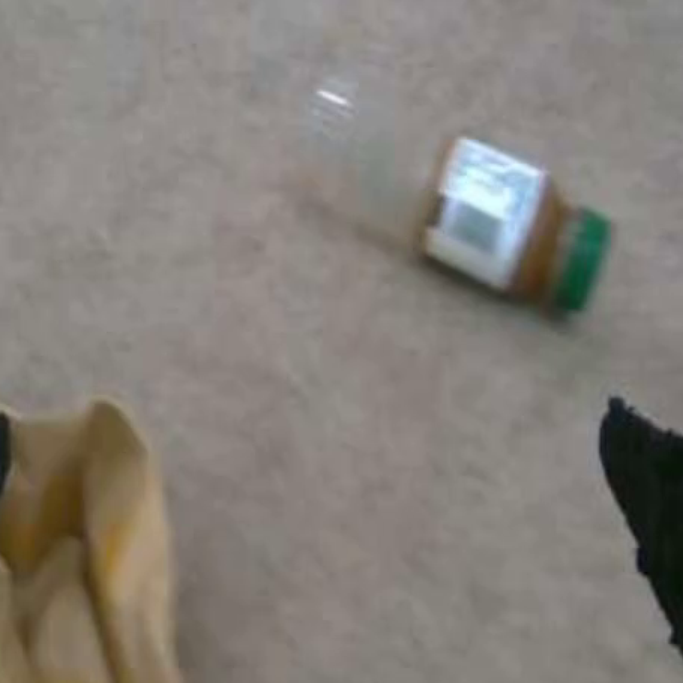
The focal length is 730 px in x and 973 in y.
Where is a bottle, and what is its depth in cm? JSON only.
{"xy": [458, 201], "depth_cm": 37.7}
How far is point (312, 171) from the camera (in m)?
0.450
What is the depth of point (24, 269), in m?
0.390
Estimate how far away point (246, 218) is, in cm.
42.4
